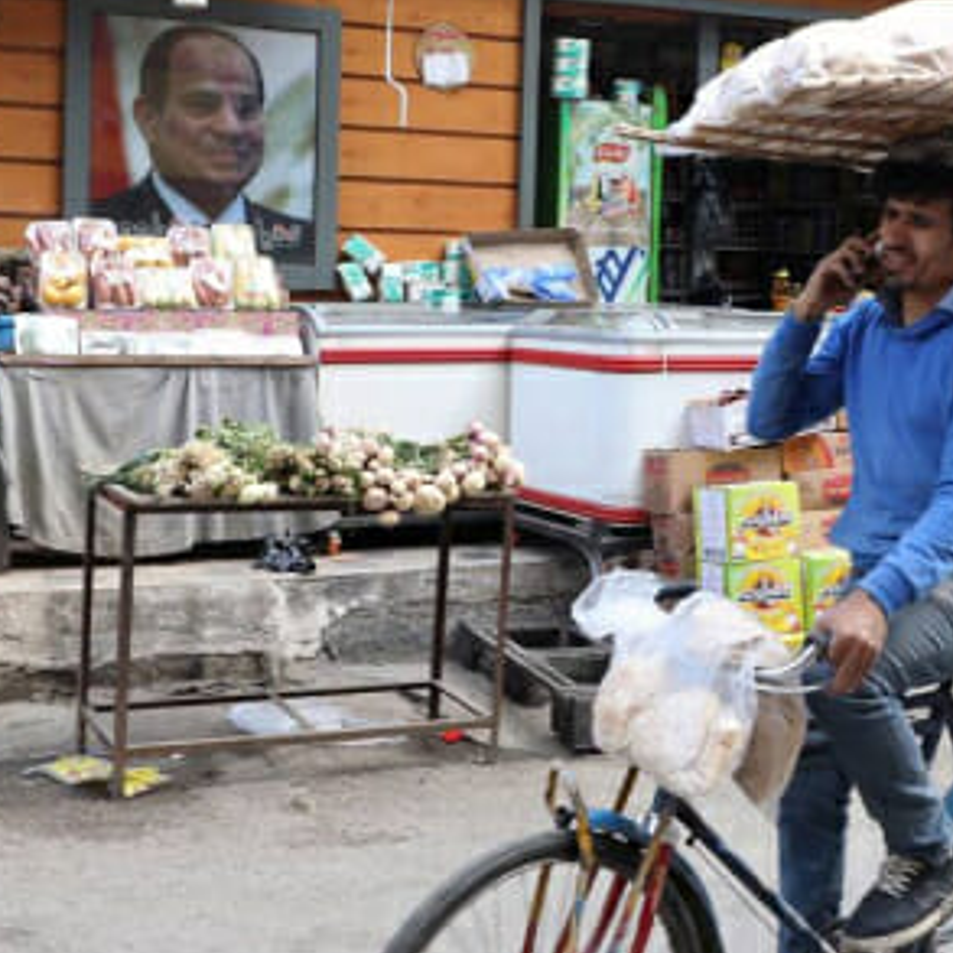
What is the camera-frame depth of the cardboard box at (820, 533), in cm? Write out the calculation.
Edge pixels: (820, 509), (820, 548)
Real span across the line of sight ≈ 16.7 cm
Span in the image = 548 - 509 = 39 px
Focal length ≈ 1850 px
Depth = focal length × real span / span in the image = 1850 × 16.7 / 39 = 792.2 cm
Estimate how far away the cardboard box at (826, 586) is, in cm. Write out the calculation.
Edge pixels: (808, 549), (808, 631)
Real span across the line of sight ≈ 33.2 cm
Span in the image = 631 - 549 = 82 px
Depth = focal length × real span / span in the image = 1850 × 33.2 / 82 = 749.0 cm
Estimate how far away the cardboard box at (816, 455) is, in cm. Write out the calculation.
Edge pixels: (781, 453), (850, 454)
Real span across the line of sight ≈ 29.9 cm
Span in the image = √((850 - 781)² + (454 - 453)²) = 69 px
Depth = focal length × real span / span in the image = 1850 × 29.9 / 69 = 801.7 cm
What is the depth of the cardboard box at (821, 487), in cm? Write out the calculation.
Edge pixels: (791, 477), (851, 477)
Real span across the line of sight ≈ 26.4 cm
Span in the image = 851 - 791 = 60 px
Depth = focal length × real span / span in the image = 1850 × 26.4 / 60 = 814.0 cm
